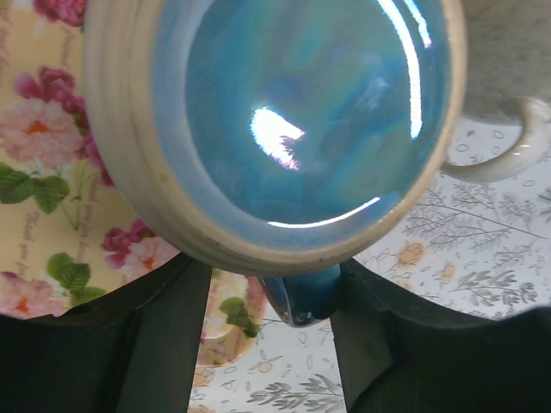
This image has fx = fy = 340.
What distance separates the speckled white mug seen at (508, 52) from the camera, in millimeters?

Approximately 137 mm.

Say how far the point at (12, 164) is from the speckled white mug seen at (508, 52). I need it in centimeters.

Straight line: 21.9 cm.

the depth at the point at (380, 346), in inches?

Roughly 2.9 in from the viewpoint.

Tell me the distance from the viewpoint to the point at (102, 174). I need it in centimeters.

It's about 16.3 cm away.

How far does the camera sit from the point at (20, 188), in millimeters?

Roughly 155 mm from the viewpoint.

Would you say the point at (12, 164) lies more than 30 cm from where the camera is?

no

